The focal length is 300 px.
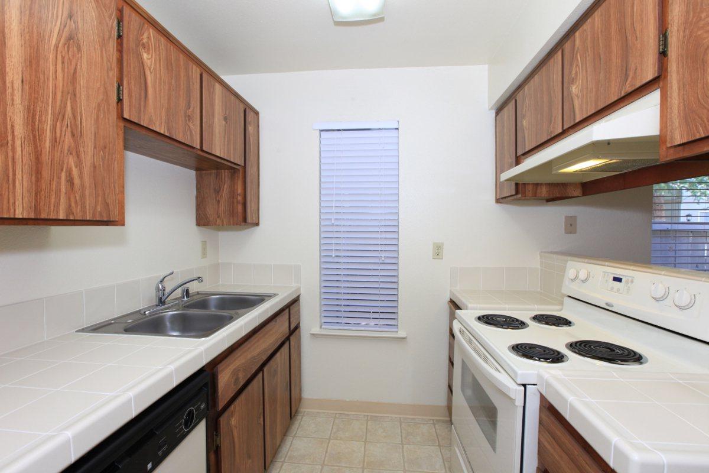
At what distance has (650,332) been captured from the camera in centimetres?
107

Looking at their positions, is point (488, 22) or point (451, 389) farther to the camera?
point (451, 389)

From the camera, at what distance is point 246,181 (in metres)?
2.00

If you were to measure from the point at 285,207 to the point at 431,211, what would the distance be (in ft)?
3.46

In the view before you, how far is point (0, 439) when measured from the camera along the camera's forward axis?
577 millimetres

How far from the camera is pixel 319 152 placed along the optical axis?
2.16m

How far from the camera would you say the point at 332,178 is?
2156 millimetres

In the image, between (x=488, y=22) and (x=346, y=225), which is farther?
(x=346, y=225)

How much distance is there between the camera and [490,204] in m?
2.07

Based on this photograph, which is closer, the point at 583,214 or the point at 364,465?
the point at 364,465

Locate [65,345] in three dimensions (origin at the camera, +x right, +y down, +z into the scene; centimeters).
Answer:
(-102, 39, 105)

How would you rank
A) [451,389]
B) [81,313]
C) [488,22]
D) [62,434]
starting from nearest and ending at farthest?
[62,434] < [81,313] < [488,22] < [451,389]

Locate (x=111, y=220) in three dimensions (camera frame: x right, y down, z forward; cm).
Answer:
(-86, -6, 105)

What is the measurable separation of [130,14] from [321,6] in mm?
848

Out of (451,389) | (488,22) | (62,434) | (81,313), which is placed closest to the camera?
(62,434)

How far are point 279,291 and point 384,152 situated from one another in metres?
1.20

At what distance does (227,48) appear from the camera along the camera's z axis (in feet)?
6.12

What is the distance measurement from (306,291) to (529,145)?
1687 millimetres

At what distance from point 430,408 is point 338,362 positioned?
2.40 ft

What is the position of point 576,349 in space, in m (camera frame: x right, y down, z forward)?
(0.81, 0.41, 1.08)

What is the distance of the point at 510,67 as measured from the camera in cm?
170

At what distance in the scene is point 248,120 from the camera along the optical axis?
2.03m

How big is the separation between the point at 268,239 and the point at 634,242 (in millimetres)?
2546
